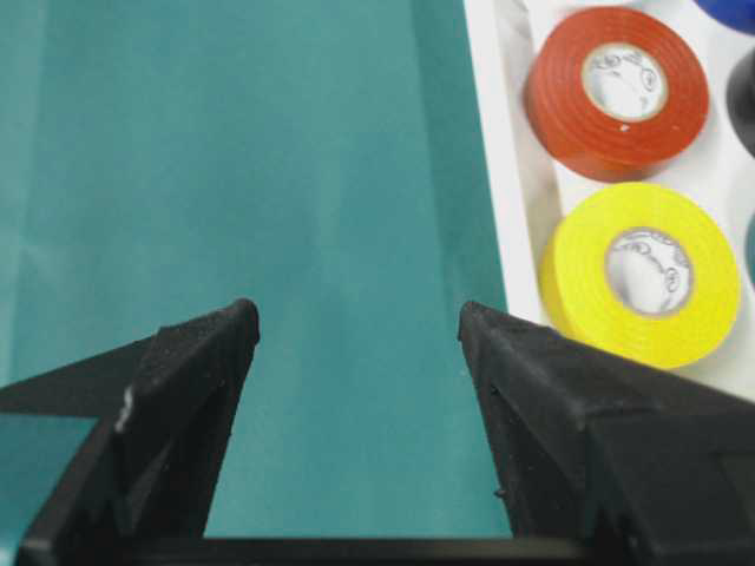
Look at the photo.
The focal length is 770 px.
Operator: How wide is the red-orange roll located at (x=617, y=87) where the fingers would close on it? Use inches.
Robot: Roughly 2.9 in
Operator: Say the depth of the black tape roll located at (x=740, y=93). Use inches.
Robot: Roughly 13.0 in
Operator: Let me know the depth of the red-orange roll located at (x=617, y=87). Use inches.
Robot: Roughly 13.1 in
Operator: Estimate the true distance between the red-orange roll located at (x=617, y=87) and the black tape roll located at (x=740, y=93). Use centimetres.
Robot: Roughly 5.2 cm
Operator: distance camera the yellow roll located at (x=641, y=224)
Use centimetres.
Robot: Roughly 29.6 cm
